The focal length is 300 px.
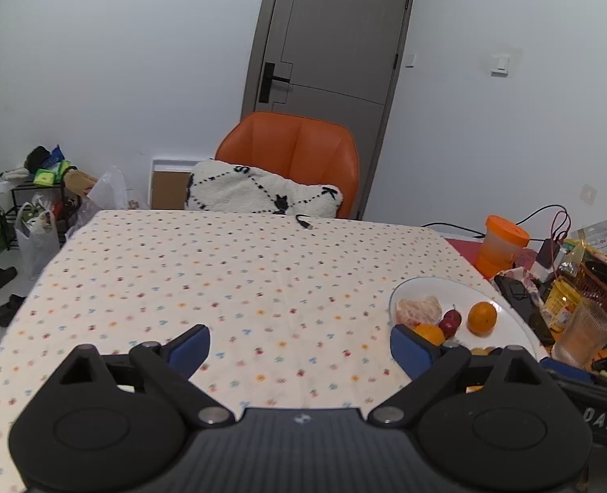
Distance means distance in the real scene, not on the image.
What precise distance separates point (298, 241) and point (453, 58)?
1.334 meters

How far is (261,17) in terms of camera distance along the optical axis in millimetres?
1268

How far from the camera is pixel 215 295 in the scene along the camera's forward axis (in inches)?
13.23

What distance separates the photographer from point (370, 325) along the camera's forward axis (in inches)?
13.32

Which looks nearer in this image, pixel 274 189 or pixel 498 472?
pixel 498 472

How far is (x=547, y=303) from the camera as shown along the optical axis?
1.317 feet

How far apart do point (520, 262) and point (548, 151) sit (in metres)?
0.458

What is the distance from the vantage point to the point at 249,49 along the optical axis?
1370 mm

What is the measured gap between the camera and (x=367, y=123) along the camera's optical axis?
172.7cm

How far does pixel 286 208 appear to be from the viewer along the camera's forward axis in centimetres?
89.4

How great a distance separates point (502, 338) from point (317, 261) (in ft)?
0.960

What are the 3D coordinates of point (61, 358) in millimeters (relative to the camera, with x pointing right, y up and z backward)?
(-232, -104, -200)

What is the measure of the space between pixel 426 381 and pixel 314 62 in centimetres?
177.4

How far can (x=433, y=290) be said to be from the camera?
1.230 feet

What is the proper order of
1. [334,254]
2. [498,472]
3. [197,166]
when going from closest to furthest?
[498,472] → [334,254] → [197,166]

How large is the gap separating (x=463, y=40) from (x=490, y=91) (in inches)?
14.00

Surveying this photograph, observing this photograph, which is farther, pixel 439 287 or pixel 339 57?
pixel 339 57

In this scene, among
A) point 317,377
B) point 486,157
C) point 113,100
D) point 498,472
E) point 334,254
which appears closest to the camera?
point 498,472

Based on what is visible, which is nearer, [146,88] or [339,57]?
[146,88]

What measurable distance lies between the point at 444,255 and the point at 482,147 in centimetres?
78.9

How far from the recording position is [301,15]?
4.286 ft

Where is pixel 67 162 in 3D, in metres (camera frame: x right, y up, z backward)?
(-1.378, 0.510, -1.288)

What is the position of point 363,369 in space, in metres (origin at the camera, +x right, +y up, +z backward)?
(0.060, -0.122, -0.277)
